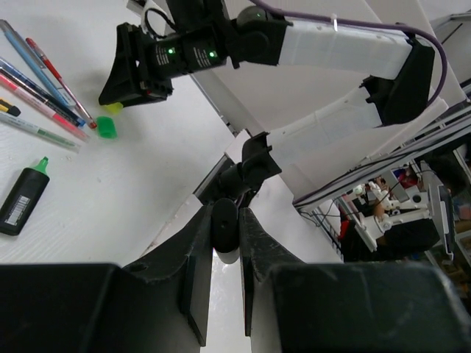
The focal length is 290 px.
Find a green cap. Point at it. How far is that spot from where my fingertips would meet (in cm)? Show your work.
Where the fingertips would meet: pixel (226, 211), depth ≈ 14.9 cm
Green cap: pixel (107, 130), depth ≈ 44.0 cm
Forward = object depth - fingertip depth = 44.0 - 14.9 = 29.1 cm
Right of the fingertips ≈ -19.5 cm
Down from the fingertips ≈ -9.3 cm
Distance = sqrt(forward^2 + right^2 + down^2) = sqrt(29.1^2 + (-19.5)^2 + (-9.3)^2) = 36.2 cm
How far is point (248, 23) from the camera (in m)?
0.364
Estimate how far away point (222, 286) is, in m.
0.494
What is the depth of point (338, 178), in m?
0.830
